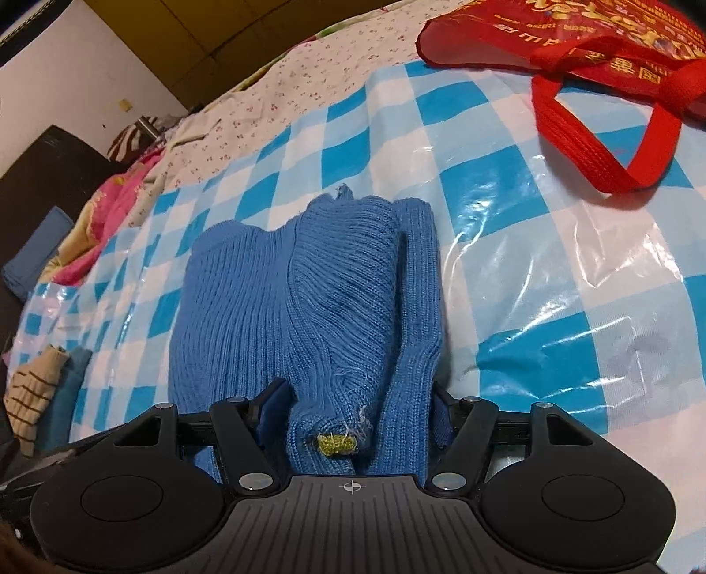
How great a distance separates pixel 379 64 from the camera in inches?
14.89

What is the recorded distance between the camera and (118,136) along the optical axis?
1.223 m

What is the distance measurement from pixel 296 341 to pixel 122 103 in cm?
219.3

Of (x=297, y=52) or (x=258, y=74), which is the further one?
(x=258, y=74)

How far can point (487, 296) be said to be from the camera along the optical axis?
0.142m

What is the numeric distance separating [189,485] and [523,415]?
3.45 inches

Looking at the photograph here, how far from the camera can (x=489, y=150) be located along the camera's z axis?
17.5cm

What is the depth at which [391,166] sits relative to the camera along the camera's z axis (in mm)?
220

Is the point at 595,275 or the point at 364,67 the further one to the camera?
the point at 364,67

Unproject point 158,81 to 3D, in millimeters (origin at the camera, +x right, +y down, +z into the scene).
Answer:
(-1363, -1555, 1587)

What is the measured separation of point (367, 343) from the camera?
117 mm

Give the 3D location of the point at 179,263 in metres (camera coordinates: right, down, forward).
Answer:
(-0.206, -0.048, 0.348)

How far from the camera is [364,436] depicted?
10.2cm

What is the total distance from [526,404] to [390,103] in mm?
267

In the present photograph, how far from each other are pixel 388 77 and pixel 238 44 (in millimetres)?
1945

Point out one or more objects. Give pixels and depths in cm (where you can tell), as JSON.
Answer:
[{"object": "striped beige garment", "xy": [35, 397]}, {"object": "small yellow-green tag", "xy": [336, 443], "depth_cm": 10.0}]

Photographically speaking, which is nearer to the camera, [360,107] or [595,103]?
[595,103]

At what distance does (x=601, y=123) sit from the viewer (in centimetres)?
14.5
